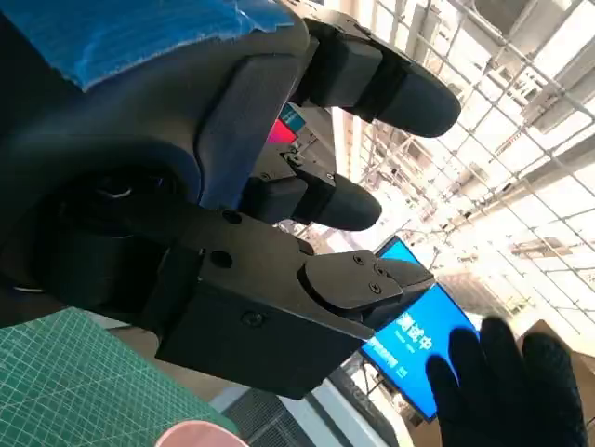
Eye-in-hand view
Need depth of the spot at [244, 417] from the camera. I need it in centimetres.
Approx. 117.7 centimetres.
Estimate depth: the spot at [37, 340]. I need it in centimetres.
Approx. 34.0 centimetres.
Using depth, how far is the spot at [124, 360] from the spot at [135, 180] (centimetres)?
Approx. 43.5 centimetres.
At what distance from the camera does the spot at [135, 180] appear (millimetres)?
Approx. 63 millimetres.
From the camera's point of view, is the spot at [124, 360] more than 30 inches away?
No.
